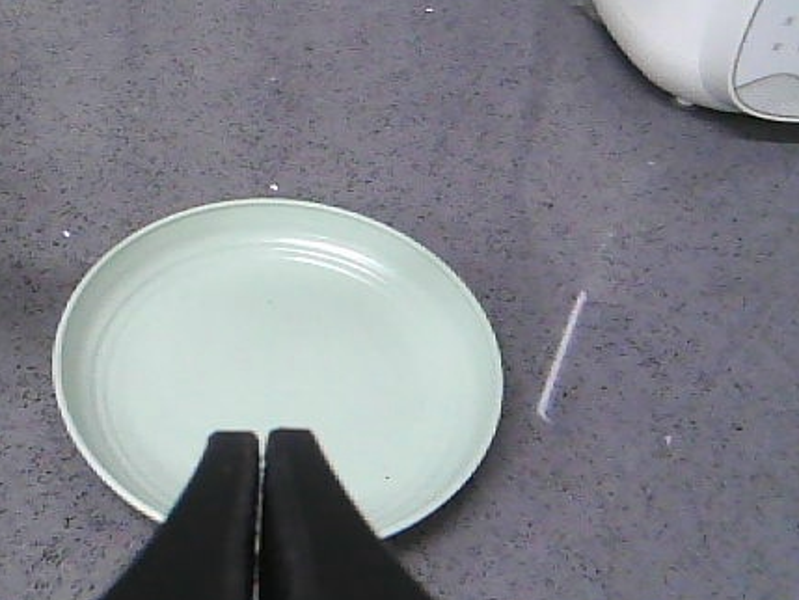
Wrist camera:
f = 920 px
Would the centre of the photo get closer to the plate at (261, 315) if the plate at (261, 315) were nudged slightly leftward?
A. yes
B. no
B
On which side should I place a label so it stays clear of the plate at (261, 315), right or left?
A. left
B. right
B
